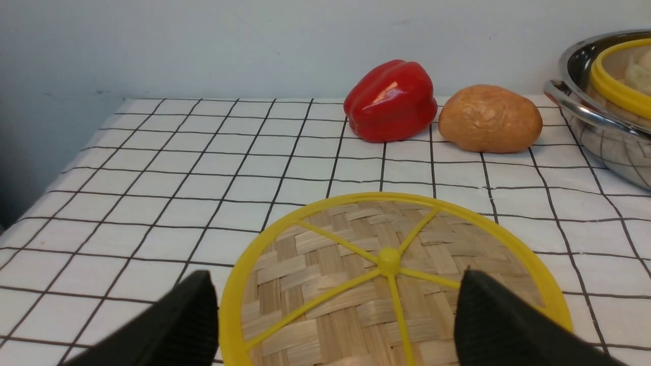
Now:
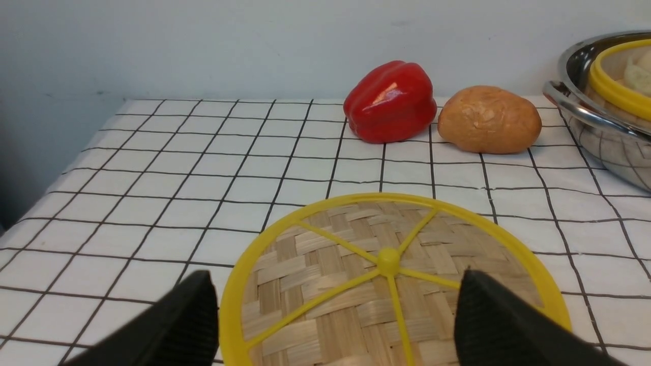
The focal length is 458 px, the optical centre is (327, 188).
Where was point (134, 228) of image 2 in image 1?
[133, 227]
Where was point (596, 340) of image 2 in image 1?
[597, 340]
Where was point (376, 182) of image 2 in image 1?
[377, 181]
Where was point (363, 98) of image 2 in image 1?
[363, 97]
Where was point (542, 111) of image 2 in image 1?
[543, 110]
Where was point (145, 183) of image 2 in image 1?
[145, 182]
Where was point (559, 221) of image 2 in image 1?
[560, 221]
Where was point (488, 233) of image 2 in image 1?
[489, 232]
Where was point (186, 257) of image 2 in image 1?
[186, 257]
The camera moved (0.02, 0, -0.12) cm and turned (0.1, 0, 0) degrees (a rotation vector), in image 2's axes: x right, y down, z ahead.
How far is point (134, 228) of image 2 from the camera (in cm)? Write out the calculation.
In image 1: (133, 227)
Lens distortion: small
With the camera's turn undone = (133, 227) rotated by (-0.1, 0, 0) degrees = (133, 228)
Shift in x = 133 − 134 = -1 px, too small to triangulate
Depth ≈ 37.8 cm
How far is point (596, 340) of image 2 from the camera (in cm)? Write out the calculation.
In image 1: (597, 340)
Lens distortion: small
With the camera's turn undone = (597, 340) rotated by (-0.1, 0, 0) degrees = (597, 341)
Shift in x = 597 − 596 = 1 px, too small to triangulate
Depth ≈ 27.8 cm
